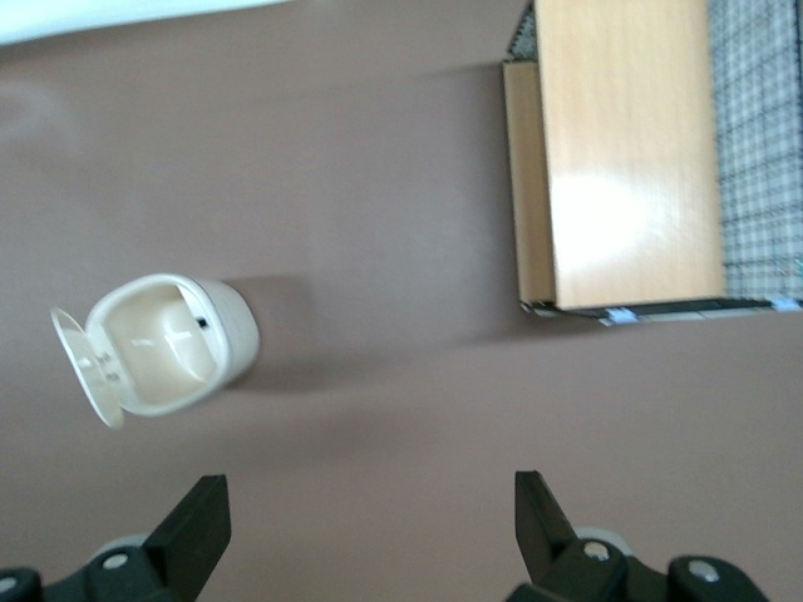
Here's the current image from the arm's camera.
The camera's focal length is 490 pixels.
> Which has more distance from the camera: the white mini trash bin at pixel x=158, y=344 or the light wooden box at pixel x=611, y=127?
white mini trash bin
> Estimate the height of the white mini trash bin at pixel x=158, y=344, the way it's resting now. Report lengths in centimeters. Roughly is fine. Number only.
17
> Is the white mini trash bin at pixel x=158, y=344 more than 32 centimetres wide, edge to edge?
no
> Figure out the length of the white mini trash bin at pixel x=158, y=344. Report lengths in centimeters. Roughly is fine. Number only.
19
